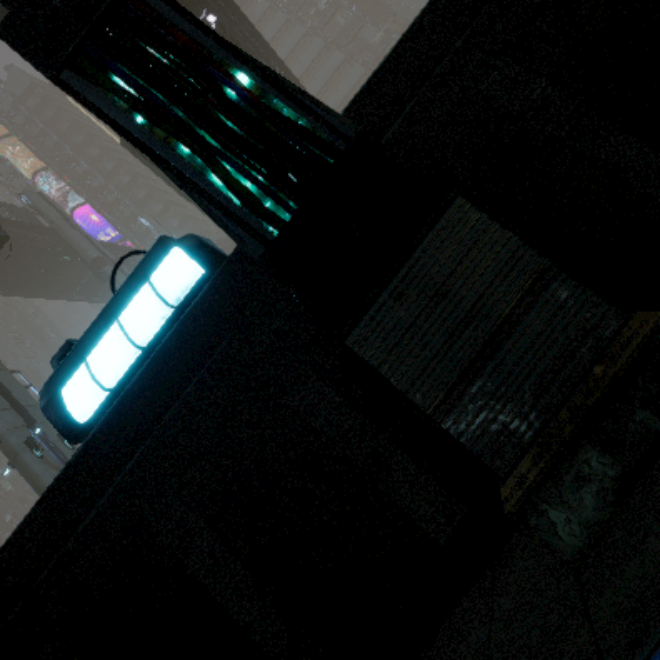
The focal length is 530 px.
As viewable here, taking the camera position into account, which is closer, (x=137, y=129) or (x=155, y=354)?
(x=137, y=129)

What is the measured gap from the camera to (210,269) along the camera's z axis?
3.09 metres

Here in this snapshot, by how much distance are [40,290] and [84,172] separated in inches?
1283

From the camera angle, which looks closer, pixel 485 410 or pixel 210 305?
pixel 485 410

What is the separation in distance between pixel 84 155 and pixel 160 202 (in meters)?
12.8

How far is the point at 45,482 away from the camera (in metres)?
19.8

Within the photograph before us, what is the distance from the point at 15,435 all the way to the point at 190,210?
52.5m

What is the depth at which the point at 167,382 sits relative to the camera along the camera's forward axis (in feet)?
10.3

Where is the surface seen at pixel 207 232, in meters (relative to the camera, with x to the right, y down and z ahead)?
(-14.14, -12.07, 65.10)

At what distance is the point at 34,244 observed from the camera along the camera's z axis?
3942 cm

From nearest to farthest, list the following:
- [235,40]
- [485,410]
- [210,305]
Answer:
1. [485,410]
2. [210,305]
3. [235,40]

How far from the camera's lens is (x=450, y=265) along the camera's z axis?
5.75ft

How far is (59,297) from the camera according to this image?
45.2 m

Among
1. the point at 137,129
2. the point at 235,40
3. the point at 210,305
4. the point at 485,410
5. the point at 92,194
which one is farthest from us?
the point at 92,194

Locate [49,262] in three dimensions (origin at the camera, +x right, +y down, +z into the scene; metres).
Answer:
(-19.42, -5.20, 40.67)

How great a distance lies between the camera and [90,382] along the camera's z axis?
10.6ft

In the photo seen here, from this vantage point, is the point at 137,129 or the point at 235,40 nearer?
the point at 137,129

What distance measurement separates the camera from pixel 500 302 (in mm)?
1698

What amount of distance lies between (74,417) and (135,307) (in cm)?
67

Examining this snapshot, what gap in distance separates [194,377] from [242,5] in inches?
2765

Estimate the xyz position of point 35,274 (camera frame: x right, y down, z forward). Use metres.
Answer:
(-20.39, -4.41, 41.03)

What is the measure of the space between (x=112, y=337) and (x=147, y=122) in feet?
4.00

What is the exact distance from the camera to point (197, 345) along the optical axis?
309 centimetres
